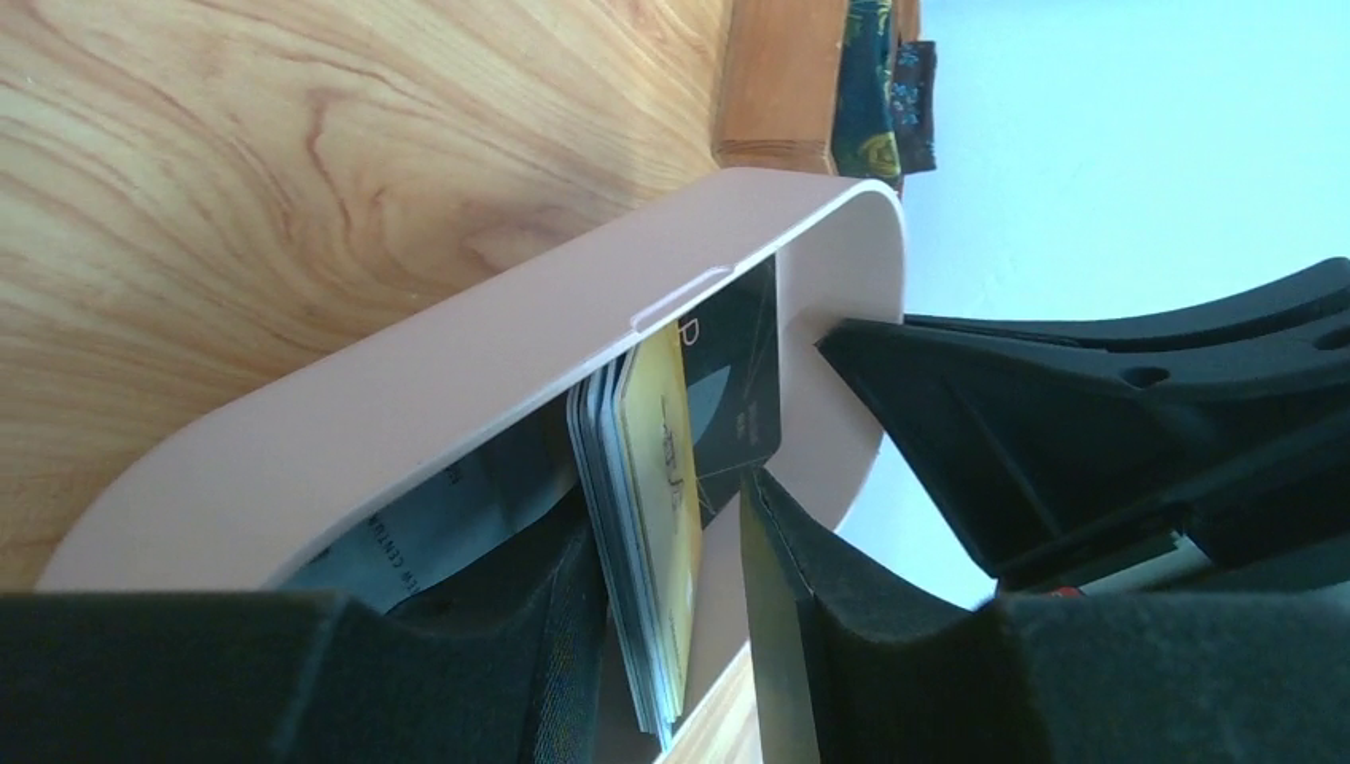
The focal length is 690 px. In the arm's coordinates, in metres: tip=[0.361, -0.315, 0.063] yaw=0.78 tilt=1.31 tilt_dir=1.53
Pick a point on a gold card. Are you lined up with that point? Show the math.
Gold card: at (653, 401)
Where the gripper would land if it went straight down: (680, 474)
Offset right in the image ~ -0.018 m
Offset up in the image ~ 0.018 m
Image right, in the arm's axes = (cos(yaw), sin(yaw)) = (cos(0.78), sin(0.78)) = (0.711, 0.703)
Image up, in the arm's axes = (-sin(yaw), cos(yaw)) = (-0.703, 0.711)
Move = offset right * image right + offset up * image up = -0.018 * (0.711, 0.703) + 0.018 * (-0.703, 0.711) = (-0.025, 0.000) m
Goal = tip + move = (0.361, -0.315) + (-0.025, 0.000) = (0.336, -0.315) m
Length of the move = sqrt((-0.025)**2 + 0.000**2) = 0.025 m
Lined up (within 0.02 m)? 0.025 >= 0.02, so no
